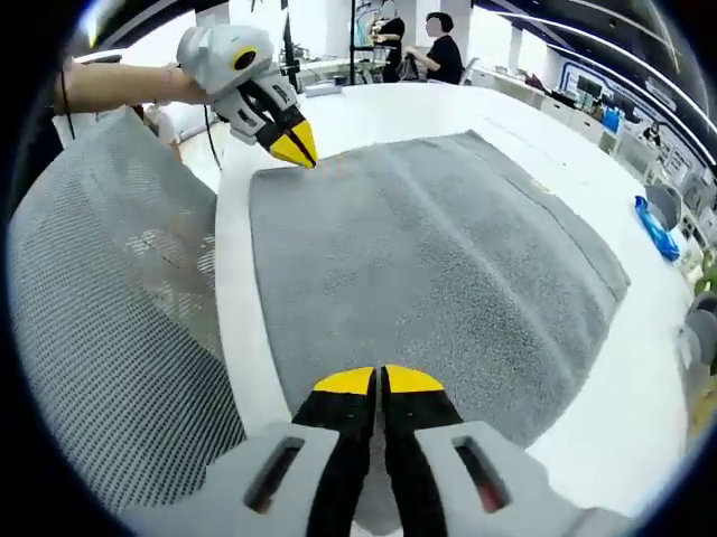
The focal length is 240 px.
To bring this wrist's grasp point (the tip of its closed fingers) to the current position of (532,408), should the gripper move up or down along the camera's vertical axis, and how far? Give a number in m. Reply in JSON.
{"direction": "down", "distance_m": 0.045}

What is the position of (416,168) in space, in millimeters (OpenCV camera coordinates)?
(55, -116, 275)

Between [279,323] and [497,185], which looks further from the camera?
[497,185]

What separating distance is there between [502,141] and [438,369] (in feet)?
1.41

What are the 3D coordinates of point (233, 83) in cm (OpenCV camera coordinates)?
(-13.4, -17.3, 15.0)

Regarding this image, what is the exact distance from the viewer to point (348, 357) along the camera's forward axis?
14.2cm

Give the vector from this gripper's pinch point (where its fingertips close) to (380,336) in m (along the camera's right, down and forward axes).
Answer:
(-0.006, -0.006, 0.023)

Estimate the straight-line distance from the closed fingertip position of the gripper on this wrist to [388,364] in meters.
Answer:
0.01

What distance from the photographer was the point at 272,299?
0.17m

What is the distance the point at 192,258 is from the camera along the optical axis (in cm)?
17.6

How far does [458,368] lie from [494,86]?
3458 mm

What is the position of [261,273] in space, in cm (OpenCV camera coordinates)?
(-9.2, 1.0, 18.3)

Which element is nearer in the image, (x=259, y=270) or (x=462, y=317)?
(x=462, y=317)

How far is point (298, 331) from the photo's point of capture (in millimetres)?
153

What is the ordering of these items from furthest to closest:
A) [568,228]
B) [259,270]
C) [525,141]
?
1. [525,141]
2. [568,228]
3. [259,270]

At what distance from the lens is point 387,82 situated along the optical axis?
76.06 inches

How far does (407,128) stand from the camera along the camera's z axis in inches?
14.63

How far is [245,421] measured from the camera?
4.40 inches

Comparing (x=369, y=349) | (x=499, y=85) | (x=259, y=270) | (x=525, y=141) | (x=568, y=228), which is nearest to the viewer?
(x=369, y=349)

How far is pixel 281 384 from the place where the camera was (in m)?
0.13

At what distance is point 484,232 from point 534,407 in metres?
0.16

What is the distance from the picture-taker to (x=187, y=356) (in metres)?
0.12

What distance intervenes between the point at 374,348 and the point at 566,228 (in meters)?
0.26

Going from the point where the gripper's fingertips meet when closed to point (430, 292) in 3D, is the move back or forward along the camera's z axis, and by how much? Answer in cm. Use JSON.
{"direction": "forward", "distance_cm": 4.1}

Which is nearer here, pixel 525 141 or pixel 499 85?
pixel 525 141

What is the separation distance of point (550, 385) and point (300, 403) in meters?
0.17

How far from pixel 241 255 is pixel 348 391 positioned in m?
0.17
